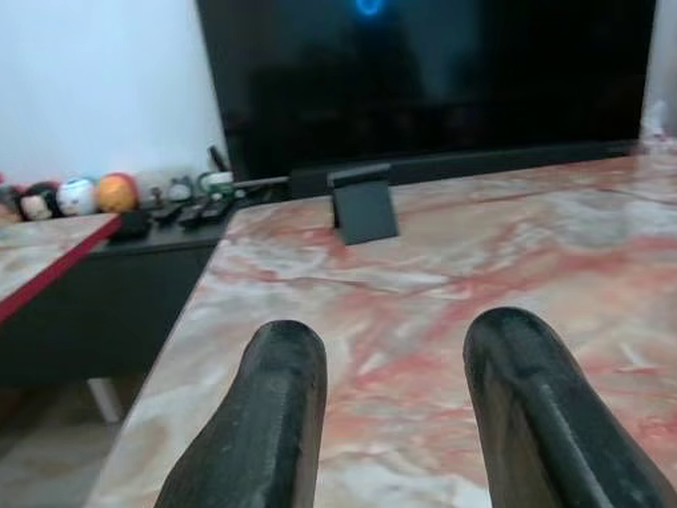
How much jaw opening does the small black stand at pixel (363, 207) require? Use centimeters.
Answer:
about 6.7 centimeters
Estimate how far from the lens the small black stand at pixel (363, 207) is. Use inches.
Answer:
about 24.0 inches
